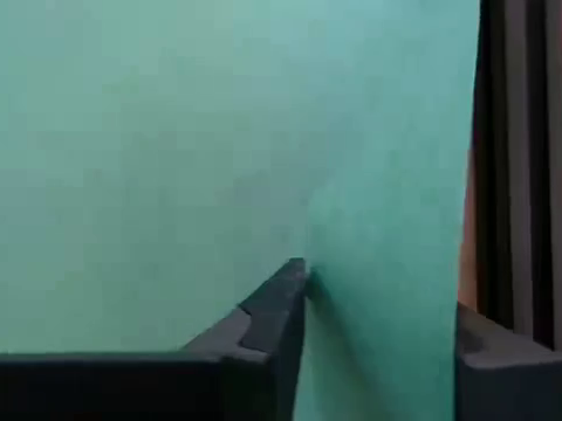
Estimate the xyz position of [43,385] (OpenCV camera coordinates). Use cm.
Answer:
(-2.2, 1.6, 3.6)

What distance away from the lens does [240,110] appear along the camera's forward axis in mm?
125

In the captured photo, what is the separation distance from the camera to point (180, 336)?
0.123 meters

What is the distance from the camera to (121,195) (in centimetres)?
12.6

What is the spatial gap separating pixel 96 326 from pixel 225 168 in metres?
0.066

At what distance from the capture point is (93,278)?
0.126m

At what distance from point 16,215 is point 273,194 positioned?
0.274ft

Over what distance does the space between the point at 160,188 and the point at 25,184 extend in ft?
0.146

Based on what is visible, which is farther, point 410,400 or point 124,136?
point 124,136

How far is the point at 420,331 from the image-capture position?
0.240 ft

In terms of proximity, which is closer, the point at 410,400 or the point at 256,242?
the point at 410,400

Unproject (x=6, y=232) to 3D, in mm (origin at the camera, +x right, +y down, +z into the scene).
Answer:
(-89, 7, 128)

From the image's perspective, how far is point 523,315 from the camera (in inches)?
4.34

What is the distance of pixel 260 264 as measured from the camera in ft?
0.400

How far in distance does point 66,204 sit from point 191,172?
0.138 ft

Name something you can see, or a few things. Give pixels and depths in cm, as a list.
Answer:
- paper [168, 152]: 12.6 cm

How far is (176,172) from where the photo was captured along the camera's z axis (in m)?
0.125
